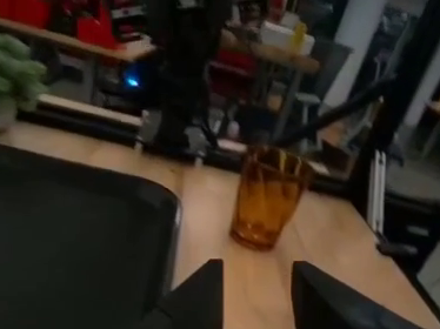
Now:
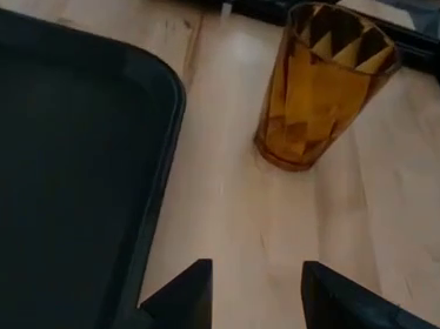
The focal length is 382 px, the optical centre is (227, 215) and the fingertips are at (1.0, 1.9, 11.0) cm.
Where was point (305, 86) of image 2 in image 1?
[260, 196]
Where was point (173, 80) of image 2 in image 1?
[172, 196]
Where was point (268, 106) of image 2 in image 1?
[238, 209]
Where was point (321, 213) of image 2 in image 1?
[283, 276]
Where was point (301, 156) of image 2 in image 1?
[264, 239]
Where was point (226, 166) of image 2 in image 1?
[213, 249]
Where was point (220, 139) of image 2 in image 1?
[206, 234]
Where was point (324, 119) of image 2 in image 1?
[274, 214]
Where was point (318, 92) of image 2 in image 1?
[269, 198]
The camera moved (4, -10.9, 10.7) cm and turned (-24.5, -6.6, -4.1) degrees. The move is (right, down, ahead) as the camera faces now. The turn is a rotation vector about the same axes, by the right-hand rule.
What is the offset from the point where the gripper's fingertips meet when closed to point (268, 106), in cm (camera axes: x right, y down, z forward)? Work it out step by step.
In image 1: (238, 209)
Lens distortion: small
Corrected for the turn = (238, 209) rotated by (24.5, 6.6, 4.1) degrees = (293, 35)
Disparity in y = 35 - 106 = -71 px
Pixels from centre = 35 - 215 = -180 px
Depth = (focal length * move down - pixels from centre * move ahead) / disparity = (382 * (-10.9) - (-180) * 10.7) / (-71) = (-4163.8 - (-1926)) / (-71) = -2237.8 / (-71) = 31.5 cm
Right of the camera = (x - centre x) * depth / focal length = (268 - 227) * 31.5 / 382 = 3.4 cm
Down from the camera = (y - centre y) * depth / focal length = (106 - 215) * 31.5 / 382 = -9.0 cm
From the fingertips = (right, down, depth) - fingertips = (3.4, -9.0, 31.5) - (1.0, 1.9, 11.0) = (2.4, -10.9, 20.5) cm
Between the fingers? no
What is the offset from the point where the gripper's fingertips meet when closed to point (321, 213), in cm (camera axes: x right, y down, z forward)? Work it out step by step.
In image 1: (283, 276)
Lens distortion: small
Corrected for the turn = (283, 276) rotated by (24.5, 6.6, 4.1) degrees = (333, 115)
Disparity in y = 115 - 213 = -98 px
Pixels from centre = 115 - 215 = -100 px
Depth = (focal length * move down - pixels from centre * move ahead) / disparity = (382 * (-10.9) - (-100) * 10.7) / (-98) = (-4163.8 - (-1070)) / (-98) = -3093.8 / (-98) = 31.6 cm
Right of the camera = (x - centre x) * depth / focal length = (321 - 227) * 31.6 / 382 = 7.8 cm
Down from the camera = (y - centre y) * depth / focal length = (213 - 215) * 31.6 / 382 = -0.2 cm
From the fingertips = (right, down, depth) - fingertips = (7.8, -0.2, 31.6) - (1.0, 1.9, 11.0) = (6.8, -2.1, 20.6) cm
Between the fingers? no
